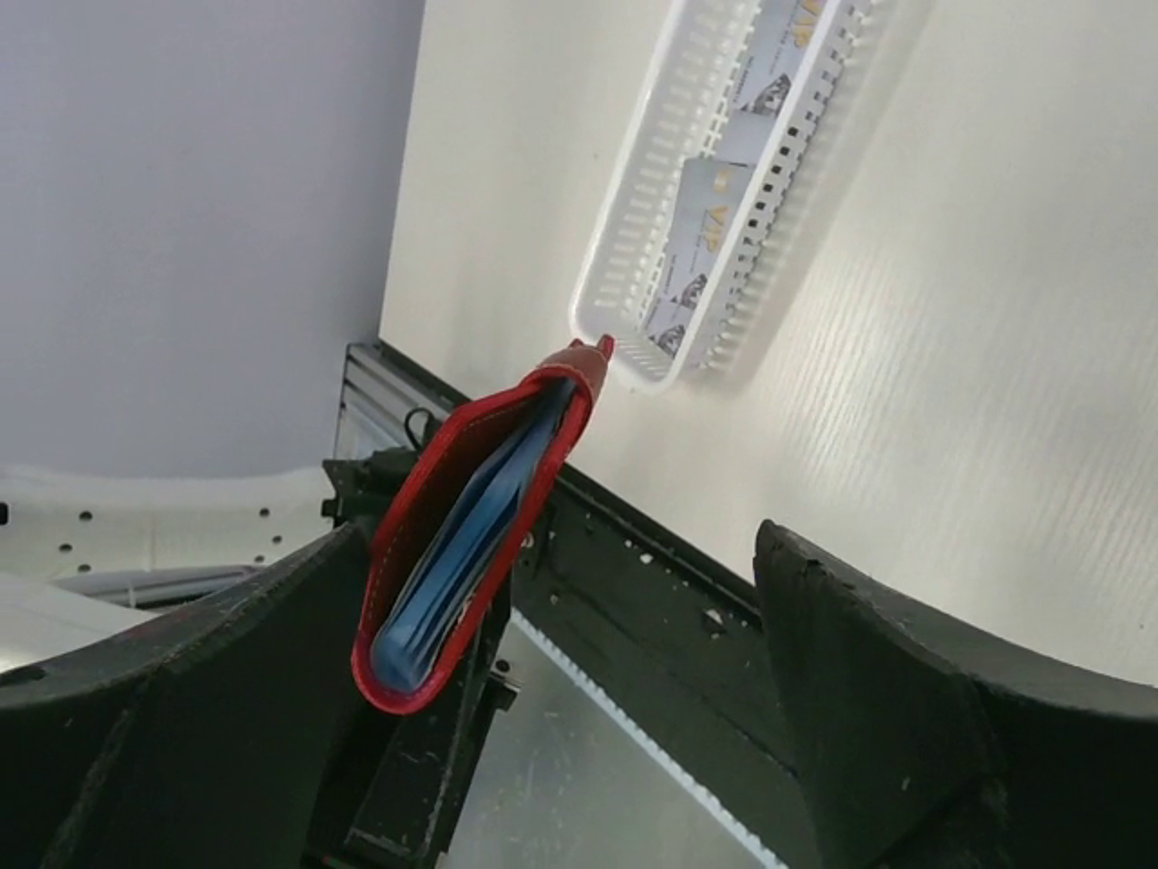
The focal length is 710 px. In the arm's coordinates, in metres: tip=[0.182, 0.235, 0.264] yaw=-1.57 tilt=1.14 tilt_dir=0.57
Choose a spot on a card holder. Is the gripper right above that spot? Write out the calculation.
Card holder: pixel (460, 516)
Going straight down, the gripper lands at: (995, 486)
Error right in the image ≈ -0.023 m
Error up in the image ≈ 0.003 m
Image right, in the arm's axes = (cos(yaw), sin(yaw)) = (cos(-1.57), sin(-1.57)) = (0.001, -1.000)
Image up, in the arm's axes = (-sin(yaw), cos(yaw)) = (1.000, 0.001)
Move = error right × image right + error up × image up = -0.023 × (0.001, -1.000) + 0.003 × (1.000, 0.001) = (0.003, 0.023) m
Goal = tip + move = (0.182, 0.235) + (0.003, 0.023) = (0.185, 0.258) m
Length of the move = √(0.003² + 0.023²) = 0.023 m
Lined up (within 0.02 m)? 0.023 ≥ 0.02, so no
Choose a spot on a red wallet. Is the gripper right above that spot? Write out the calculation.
Red wallet: pixel (473, 433)
Going straight down, the gripper lands at: (995, 486)
Error right in the image ≈ -0.020 m
Error up in the image ≈ 0.022 m
Image right, in the arm's axes = (cos(yaw), sin(yaw)) = (cos(-1.57), sin(-1.57)) = (0.001, -1.000)
Image up, in the arm's axes = (-sin(yaw), cos(yaw)) = (1.000, 0.001)
Move = error right × image right + error up × image up = -0.020 × (0.001, -1.000) + 0.022 × (1.000, 0.001) = (0.022, 0.020) m
Goal = tip + move = (0.182, 0.235) + (0.022, 0.020) = (0.204, 0.255) m
Length of the move = √(0.022² + 0.020²) = 0.030 m
Lined up (within 0.02 m)? 0.030 ≥ 0.02, so no
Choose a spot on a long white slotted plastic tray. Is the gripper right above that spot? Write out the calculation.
Long white slotted plastic tray: pixel (681, 113)
Going straight down, the gripper lands at: (995, 486)
Error right in the image ≈ -0.166 m
Error up in the image ≈ 0.216 m
Image right, in the arm's axes = (cos(yaw), sin(yaw)) = (cos(-1.57), sin(-1.57)) = (0.001, -1.000)
Image up, in the arm's axes = (-sin(yaw), cos(yaw)) = (1.000, 0.001)
Move = error right × image right + error up × image up = -0.166 × (0.001, -1.000) + 0.216 × (1.000, 0.001) = (0.216, 0.166) m
Goal = tip + move = (0.182, 0.235) + (0.216, 0.166) = (0.398, 0.401) m
Length of the move = √(0.216² + 0.166²) = 0.272 m
Lined up (within 0.02 m)? 0.272 ≥ 0.02, so no
